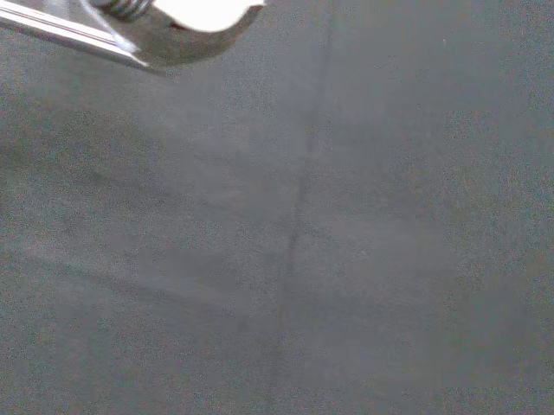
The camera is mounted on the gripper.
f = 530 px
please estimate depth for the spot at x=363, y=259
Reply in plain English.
32.9 centimetres or so.
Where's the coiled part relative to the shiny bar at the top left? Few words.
next to the bar, on its right
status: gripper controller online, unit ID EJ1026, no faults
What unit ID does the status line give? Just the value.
EJ1026
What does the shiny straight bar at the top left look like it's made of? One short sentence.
It looks like polished metal.
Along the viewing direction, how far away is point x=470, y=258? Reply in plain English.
Maybe 35.1 centimetres.
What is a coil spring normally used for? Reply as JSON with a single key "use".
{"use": "storing energy and pushing or pulling parts back into position"}
